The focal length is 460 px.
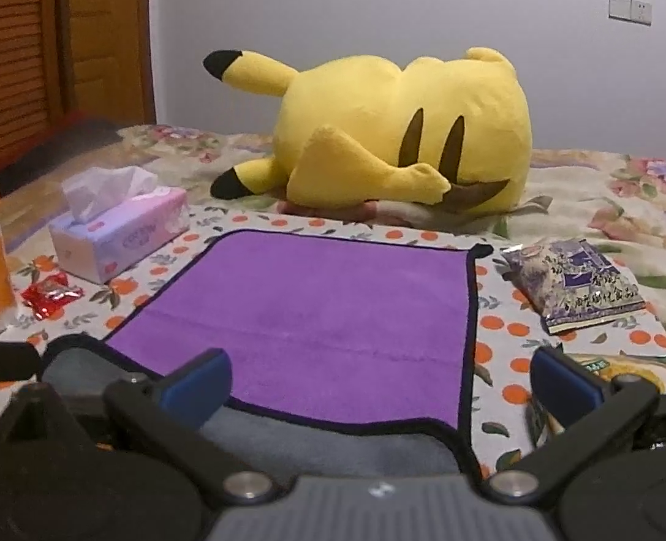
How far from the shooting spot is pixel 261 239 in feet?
1.758

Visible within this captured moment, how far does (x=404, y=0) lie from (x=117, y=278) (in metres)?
1.485

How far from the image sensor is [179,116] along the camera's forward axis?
77.93 inches

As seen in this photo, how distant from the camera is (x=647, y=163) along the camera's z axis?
2.569 feet

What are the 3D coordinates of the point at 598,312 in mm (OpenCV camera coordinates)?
(244, 42, 369)

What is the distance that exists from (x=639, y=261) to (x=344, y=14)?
1.479m

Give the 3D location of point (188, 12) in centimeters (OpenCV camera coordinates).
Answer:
(-67.7, -112.8, 171.6)

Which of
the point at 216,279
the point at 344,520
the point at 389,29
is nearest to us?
the point at 344,520

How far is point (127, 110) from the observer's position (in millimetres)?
1786

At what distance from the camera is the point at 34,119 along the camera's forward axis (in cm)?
83.9

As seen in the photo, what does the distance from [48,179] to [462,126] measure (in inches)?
29.33

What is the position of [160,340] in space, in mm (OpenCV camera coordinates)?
(-147, 60, 363)

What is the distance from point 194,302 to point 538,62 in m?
1.523

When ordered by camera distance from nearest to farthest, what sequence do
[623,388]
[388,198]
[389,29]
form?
[623,388] < [388,198] < [389,29]

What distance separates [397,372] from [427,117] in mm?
394

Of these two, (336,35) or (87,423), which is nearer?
(87,423)

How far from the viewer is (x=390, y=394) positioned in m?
0.308

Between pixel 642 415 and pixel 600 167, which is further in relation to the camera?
pixel 600 167

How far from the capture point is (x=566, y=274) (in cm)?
38.8

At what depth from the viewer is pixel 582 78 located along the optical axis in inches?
53.62

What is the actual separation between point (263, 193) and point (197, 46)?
1.428 m

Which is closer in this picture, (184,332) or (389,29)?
(184,332)

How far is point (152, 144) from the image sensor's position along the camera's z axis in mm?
946
